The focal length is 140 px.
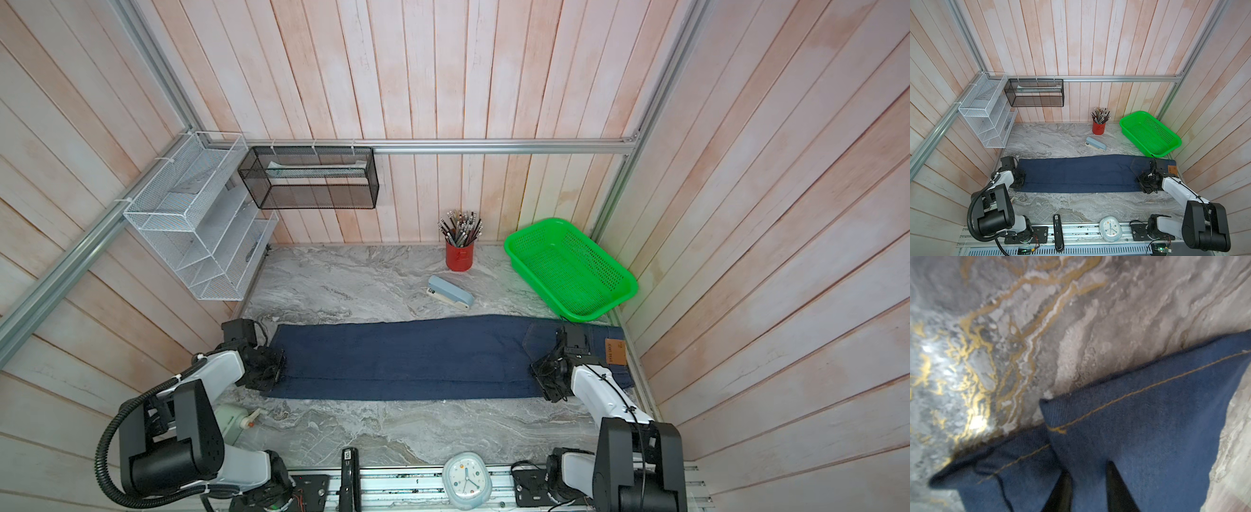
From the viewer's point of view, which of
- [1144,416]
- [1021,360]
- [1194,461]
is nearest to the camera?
[1021,360]

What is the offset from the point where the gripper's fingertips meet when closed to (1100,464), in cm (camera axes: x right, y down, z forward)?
(0.6, -0.4, -0.4)

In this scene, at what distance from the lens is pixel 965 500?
76 mm

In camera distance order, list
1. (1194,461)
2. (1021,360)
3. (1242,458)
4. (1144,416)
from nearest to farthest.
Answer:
(1021,360) → (1144,416) → (1194,461) → (1242,458)

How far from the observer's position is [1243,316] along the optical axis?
3.94 inches

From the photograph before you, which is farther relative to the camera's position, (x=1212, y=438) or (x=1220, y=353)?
(x=1212, y=438)

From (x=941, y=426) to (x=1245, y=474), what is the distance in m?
0.392

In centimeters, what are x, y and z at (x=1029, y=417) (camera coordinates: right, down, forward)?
(-2.7, 1.6, 7.7)

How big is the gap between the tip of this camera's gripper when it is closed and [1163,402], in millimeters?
65

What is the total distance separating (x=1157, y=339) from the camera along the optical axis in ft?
0.279

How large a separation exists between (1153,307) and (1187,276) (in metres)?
0.025

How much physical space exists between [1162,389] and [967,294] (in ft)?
0.354

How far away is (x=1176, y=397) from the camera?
0.316ft

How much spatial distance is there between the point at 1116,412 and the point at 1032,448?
0.051 metres

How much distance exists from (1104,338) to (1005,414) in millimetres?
61

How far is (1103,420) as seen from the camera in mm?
84

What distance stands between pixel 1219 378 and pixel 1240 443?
14.5 centimetres

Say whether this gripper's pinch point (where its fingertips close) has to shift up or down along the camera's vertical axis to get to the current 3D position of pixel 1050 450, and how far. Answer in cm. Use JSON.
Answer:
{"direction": "up", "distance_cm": 1.8}

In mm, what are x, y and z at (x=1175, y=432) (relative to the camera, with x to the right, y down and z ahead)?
(73, 35, 105)

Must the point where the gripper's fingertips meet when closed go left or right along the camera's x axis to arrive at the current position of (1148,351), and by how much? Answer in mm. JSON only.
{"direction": "right", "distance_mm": 35}

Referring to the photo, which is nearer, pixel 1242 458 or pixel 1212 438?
pixel 1212 438

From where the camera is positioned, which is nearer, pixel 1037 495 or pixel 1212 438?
pixel 1037 495

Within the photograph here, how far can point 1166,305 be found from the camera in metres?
0.079

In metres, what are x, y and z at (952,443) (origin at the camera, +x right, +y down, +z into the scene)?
(-0.059, 0.026, 0.070)

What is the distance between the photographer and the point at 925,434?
66 mm

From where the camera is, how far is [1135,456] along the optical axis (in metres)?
0.098

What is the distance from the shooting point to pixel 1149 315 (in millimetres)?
78
